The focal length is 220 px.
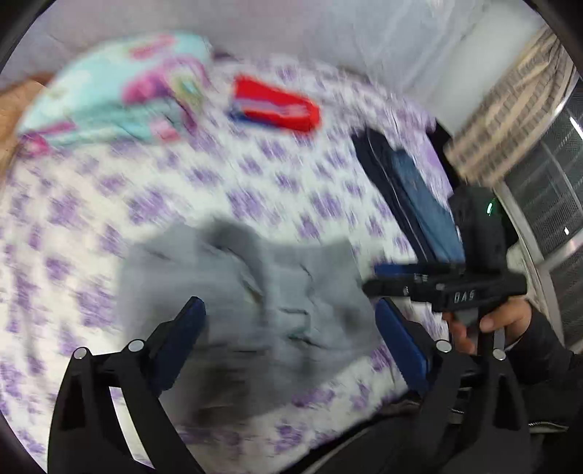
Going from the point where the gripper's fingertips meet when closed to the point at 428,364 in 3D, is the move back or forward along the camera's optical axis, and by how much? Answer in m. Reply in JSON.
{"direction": "back", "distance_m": 0.069}

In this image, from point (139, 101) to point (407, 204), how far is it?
2.180ft

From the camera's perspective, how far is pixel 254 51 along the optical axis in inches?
22.29

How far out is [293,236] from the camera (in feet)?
1.20

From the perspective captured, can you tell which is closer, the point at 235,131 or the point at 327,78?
the point at 235,131

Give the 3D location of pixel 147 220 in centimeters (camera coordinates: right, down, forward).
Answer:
(-20.3, -2.7, 27.2)

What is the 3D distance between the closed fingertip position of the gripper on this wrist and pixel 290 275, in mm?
181

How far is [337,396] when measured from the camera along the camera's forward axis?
241 mm

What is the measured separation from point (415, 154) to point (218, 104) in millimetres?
764

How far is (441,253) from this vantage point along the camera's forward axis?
49.1cm

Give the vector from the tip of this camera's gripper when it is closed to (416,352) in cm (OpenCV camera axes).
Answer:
(5.0, 0.9, -6.2)

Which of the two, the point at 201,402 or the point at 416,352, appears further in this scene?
the point at 201,402

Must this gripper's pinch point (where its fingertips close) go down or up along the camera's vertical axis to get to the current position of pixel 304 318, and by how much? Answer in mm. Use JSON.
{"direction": "down", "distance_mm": 69}

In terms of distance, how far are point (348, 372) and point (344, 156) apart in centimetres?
50.2

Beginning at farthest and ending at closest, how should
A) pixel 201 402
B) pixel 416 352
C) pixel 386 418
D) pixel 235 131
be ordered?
pixel 235 131 → pixel 386 418 → pixel 201 402 → pixel 416 352

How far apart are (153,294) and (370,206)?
45.3 cm

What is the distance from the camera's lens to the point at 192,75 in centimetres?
33.3

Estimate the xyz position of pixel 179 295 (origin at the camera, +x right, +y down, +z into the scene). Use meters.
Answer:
(-0.129, 0.066, 0.236)

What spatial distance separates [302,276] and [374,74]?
0.87 metres

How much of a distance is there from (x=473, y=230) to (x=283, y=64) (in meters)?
0.77

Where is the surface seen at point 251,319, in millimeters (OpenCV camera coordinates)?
(-45, 96, 253)

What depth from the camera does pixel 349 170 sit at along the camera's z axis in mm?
527

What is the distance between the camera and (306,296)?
30.1 centimetres

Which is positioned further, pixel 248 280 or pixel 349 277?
pixel 349 277

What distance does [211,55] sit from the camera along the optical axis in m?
0.47

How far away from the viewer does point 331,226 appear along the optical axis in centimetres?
40.7

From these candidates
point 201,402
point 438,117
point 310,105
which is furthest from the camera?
point 438,117
